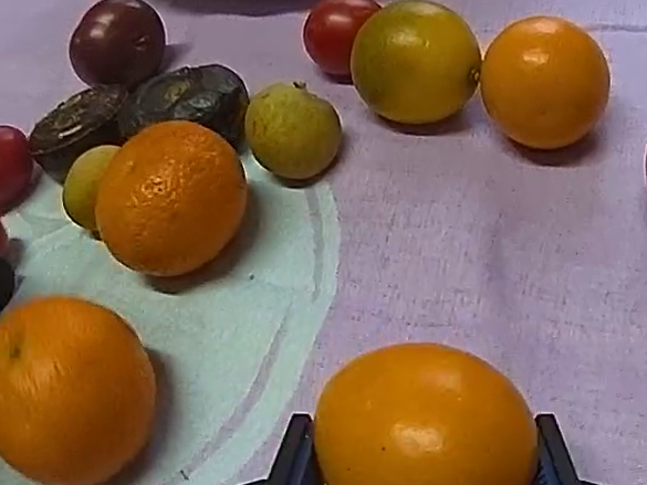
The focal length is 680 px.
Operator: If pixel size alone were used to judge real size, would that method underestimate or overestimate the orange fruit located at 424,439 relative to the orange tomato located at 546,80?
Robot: overestimate
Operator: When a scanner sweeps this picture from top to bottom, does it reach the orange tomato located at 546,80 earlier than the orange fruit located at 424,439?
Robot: yes
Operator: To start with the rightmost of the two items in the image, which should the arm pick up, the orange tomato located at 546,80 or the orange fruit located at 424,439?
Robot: the orange tomato
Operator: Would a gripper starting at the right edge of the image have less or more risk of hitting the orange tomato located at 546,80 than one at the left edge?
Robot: more
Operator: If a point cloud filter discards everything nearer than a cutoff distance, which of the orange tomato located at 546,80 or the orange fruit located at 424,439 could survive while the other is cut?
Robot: the orange tomato
